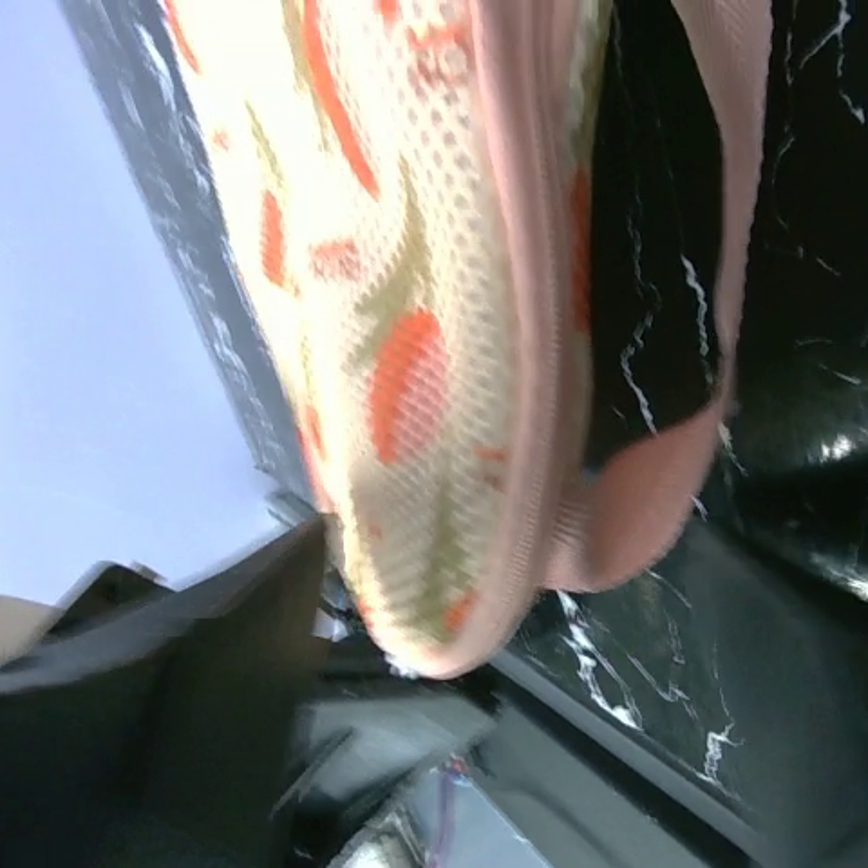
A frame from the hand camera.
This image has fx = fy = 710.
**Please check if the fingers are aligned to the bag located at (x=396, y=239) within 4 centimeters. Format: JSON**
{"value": false}

